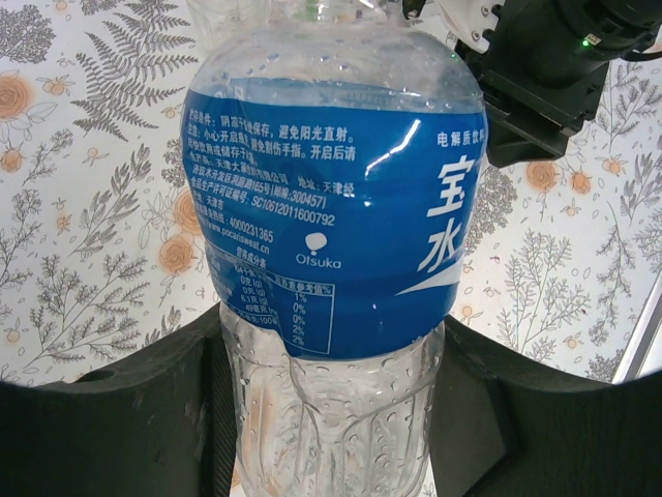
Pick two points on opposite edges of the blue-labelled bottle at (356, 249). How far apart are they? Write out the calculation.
Physical size ≈ 5.2 cm
Opposite edges: (206, 249), (462, 249)
Apparent size = 462 - 206 = 256 px
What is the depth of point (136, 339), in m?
0.324
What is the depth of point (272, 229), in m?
0.068
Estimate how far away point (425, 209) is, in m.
0.066
